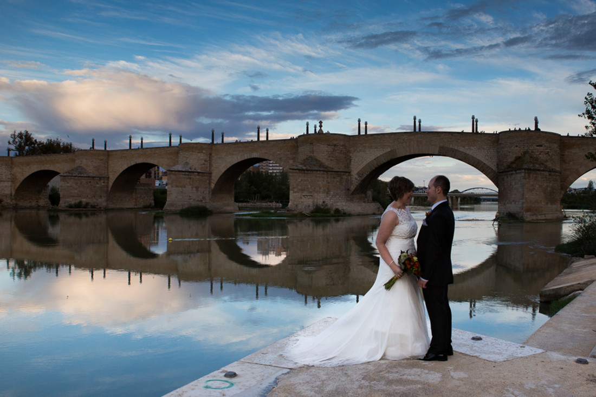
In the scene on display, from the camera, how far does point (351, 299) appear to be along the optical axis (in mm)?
6125

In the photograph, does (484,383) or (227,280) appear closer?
(484,383)

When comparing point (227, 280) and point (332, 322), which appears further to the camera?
point (227, 280)

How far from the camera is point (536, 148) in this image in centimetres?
2508

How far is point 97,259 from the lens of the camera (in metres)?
9.88

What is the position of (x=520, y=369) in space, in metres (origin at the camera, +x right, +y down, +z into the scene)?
(1.48, 1.13, 3.03)

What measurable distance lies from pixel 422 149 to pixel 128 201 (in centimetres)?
2986

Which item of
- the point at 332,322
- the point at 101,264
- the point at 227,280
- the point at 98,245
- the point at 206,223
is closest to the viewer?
the point at 332,322

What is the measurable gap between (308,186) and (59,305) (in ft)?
78.4

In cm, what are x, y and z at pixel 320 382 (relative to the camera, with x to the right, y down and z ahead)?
(14, 116, 287)

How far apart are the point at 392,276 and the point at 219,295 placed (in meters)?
3.39

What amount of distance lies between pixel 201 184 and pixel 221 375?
33.2 metres

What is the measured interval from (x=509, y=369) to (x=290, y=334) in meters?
1.87

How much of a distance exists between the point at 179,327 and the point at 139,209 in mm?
39700

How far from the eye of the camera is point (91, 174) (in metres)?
41.0

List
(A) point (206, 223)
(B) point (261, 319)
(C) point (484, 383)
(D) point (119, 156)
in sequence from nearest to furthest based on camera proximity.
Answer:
1. (C) point (484, 383)
2. (B) point (261, 319)
3. (A) point (206, 223)
4. (D) point (119, 156)

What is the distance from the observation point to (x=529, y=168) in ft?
79.6

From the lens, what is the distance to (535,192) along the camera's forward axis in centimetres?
2466

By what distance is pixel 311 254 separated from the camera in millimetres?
10570

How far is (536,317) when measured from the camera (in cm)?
533

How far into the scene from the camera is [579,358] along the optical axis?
3.12 metres

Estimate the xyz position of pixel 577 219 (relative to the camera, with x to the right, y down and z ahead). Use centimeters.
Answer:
(741, 56, 1209)

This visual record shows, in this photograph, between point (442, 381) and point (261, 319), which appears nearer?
point (442, 381)
